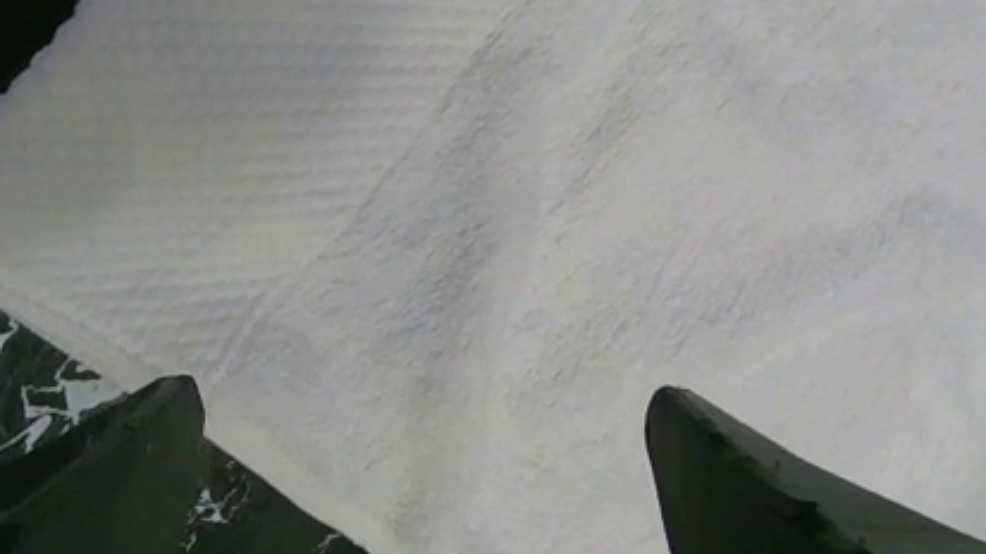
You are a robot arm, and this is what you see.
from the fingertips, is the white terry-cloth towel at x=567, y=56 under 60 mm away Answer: No.
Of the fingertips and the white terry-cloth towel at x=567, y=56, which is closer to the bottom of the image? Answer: The fingertips.
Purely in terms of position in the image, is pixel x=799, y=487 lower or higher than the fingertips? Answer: Lower.
